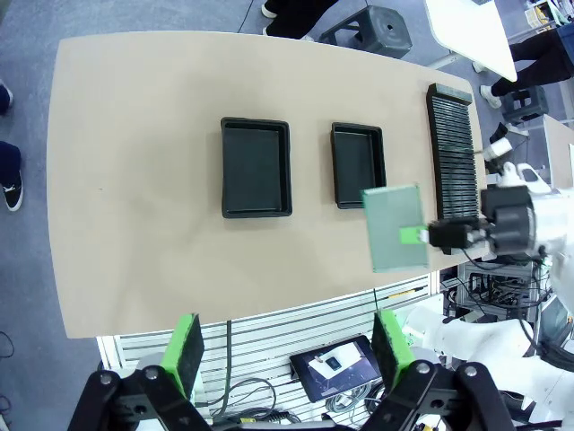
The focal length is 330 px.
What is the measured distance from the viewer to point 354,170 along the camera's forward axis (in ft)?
2.38

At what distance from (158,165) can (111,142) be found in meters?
0.10

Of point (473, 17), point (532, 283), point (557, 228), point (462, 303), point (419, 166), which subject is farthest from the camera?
point (462, 303)

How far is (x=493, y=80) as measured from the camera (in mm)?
2457

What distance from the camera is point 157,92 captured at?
0.56 m

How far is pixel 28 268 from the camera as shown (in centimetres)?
112.0

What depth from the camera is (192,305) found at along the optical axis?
589mm

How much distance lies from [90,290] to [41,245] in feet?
3.20

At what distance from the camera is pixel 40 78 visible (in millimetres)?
1106

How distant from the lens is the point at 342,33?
5.550 ft

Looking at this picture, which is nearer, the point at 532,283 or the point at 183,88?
the point at 183,88

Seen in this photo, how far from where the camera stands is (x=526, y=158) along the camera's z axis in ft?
8.69

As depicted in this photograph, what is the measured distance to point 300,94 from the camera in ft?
2.20

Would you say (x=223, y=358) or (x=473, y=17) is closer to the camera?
(x=223, y=358)

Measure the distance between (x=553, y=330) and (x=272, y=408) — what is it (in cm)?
185.6

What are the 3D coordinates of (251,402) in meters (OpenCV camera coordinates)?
(-0.096, 0.494, 0.774)

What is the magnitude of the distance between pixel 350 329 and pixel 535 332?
1.32 metres

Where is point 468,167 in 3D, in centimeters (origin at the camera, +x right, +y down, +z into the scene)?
(54.9, -15.7, 86.5)

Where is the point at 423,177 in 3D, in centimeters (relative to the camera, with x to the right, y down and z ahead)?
(36.8, -11.3, 81.4)

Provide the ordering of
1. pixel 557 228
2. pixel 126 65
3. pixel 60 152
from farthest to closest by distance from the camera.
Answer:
pixel 126 65 → pixel 60 152 → pixel 557 228

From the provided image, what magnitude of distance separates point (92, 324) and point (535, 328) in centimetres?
198.3

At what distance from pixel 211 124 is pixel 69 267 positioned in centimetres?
38.5

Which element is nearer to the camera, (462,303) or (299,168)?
(299,168)
